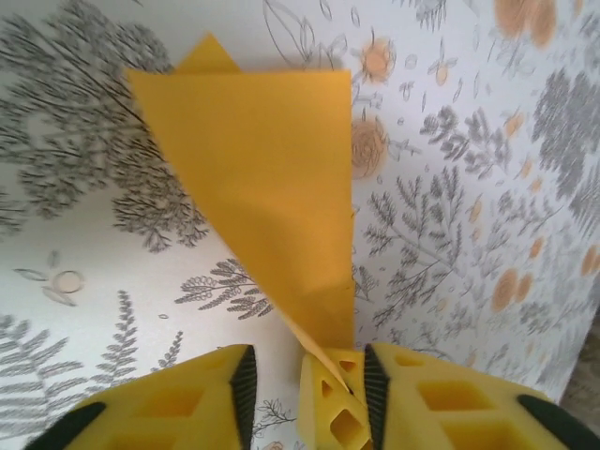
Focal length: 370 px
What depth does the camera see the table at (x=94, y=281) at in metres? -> 0.115 metres
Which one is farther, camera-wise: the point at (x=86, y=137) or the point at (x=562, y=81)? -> the point at (x=562, y=81)
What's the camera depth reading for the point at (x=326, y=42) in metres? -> 0.142 metres
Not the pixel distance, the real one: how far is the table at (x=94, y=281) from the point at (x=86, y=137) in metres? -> 0.045 metres
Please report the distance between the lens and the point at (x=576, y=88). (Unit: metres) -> 0.291 metres
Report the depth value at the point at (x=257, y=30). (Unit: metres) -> 0.125 metres
